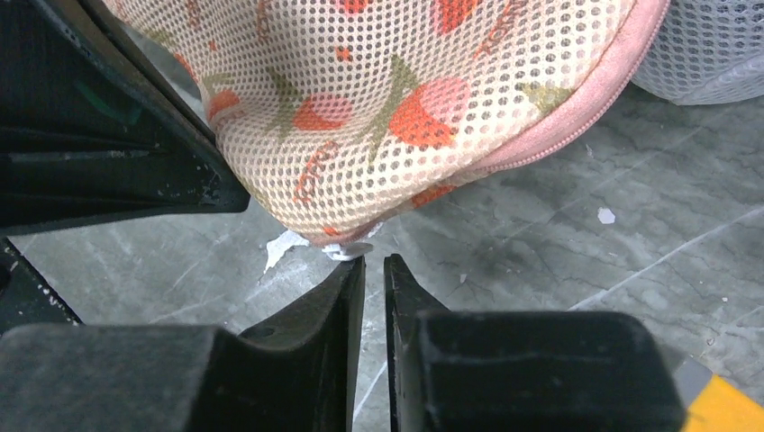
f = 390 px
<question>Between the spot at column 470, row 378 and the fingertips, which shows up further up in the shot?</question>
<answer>The fingertips.</answer>
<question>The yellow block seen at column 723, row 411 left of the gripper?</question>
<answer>No.</answer>
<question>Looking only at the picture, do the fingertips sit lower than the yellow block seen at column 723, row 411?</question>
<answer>No.</answer>
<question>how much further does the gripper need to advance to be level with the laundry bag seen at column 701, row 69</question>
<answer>4.6 cm.</answer>
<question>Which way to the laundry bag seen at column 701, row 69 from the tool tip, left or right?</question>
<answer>Right.</answer>
